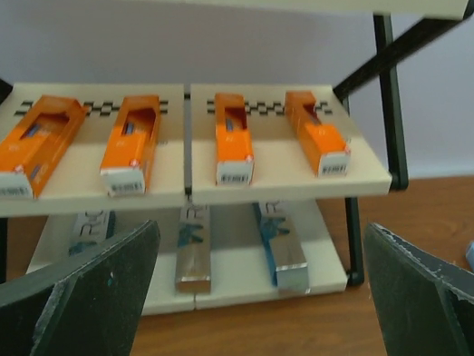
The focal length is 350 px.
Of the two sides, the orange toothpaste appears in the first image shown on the right.
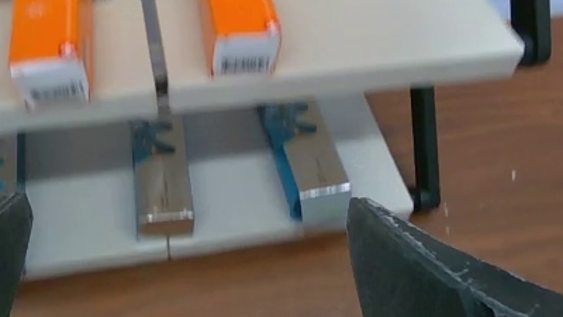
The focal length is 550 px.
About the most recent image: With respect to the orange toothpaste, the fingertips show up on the right side of the frame.
